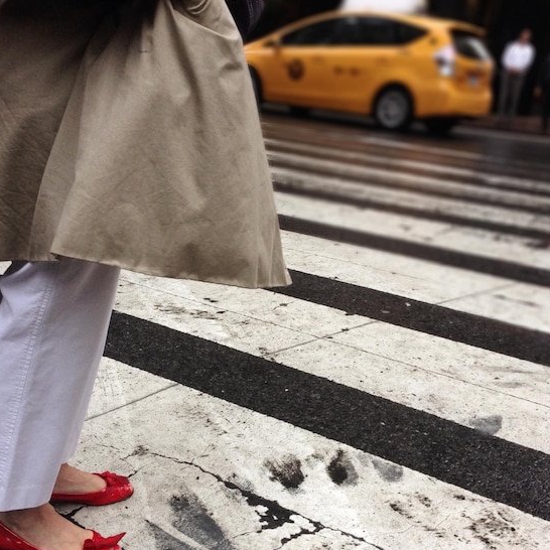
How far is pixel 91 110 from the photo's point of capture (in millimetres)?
1624

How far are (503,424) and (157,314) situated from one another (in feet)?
4.14

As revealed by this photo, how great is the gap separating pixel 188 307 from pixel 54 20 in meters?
1.72

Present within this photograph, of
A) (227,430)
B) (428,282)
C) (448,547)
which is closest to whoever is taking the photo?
(448,547)

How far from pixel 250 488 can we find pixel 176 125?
3.49 feet

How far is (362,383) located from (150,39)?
1.64 meters

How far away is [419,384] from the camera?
2992 mm

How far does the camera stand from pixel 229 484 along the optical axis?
7.55 feet

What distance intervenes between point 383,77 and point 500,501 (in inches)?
448

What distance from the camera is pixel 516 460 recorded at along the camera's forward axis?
258 cm

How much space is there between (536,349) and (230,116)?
7.99ft

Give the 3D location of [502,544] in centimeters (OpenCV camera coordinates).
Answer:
(54, 64, 214)

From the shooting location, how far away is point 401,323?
3350mm

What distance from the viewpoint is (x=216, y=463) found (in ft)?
7.82

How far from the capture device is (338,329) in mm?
3271

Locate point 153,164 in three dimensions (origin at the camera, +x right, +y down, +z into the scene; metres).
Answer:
(-0.22, -0.20, 1.62)

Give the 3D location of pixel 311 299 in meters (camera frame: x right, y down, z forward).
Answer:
(0.13, 0.09, 3.24)

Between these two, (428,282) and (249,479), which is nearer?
(249,479)

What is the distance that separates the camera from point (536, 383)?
3.16m

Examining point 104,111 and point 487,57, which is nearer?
point 104,111

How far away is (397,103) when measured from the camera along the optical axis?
517 inches

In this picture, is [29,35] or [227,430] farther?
[227,430]

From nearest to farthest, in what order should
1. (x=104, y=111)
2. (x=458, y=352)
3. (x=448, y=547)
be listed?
(x=104, y=111), (x=448, y=547), (x=458, y=352)
